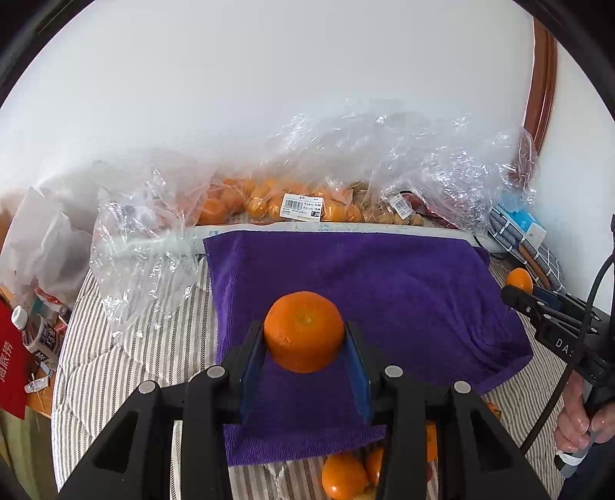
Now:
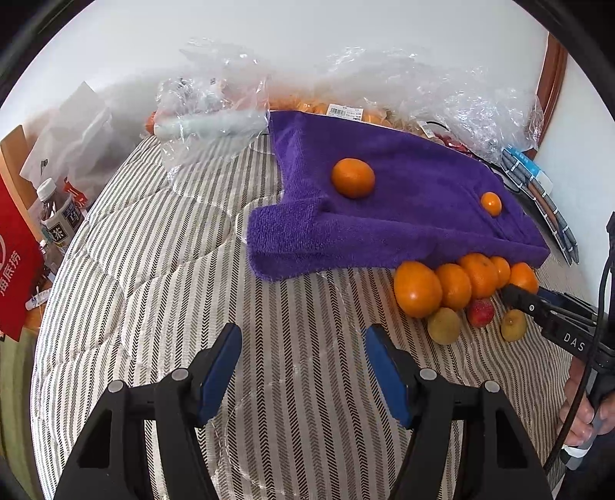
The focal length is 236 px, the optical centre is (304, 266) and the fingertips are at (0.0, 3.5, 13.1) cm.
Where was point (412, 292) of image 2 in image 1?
[334, 486]
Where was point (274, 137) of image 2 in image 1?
[213, 278]
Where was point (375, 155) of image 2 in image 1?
[330, 275]
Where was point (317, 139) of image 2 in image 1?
[259, 272]
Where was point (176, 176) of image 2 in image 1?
[125, 328]
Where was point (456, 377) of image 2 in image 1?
out of view
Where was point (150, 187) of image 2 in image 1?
[105, 340]
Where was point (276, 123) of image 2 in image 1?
[214, 254]
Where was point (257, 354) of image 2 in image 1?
out of view
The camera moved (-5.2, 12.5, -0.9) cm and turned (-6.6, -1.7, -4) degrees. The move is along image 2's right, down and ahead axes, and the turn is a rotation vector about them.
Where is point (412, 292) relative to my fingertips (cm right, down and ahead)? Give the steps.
In image 1: (334, 486)
Lens distortion: too large to triangulate
Depth by eye ≈ 13.2 cm
Right of the camera ≈ 6.6 cm
Down from the camera ≈ 1.6 cm
From the fingertips = (right, down, depth) - fingertips = (6.6, 1.6, 13.2) - (0.0, 3.5, 13.1) = (6.6, -1.9, 0.1) cm
Between the fingers? no
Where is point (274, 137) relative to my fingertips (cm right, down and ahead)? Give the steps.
In image 1: (213, 278)
Lens distortion: too large to triangulate
Depth by eye ≈ 24.3 cm
Right of the camera ≈ -3.4 cm
Down from the camera ≈ -14.9 cm
From the fingertips = (right, down, depth) - fingertips = (-3.4, -14.9, 24.3) - (0.0, 3.5, 13.1) = (-3.4, -18.4, 11.2) cm
Between the fingers? no
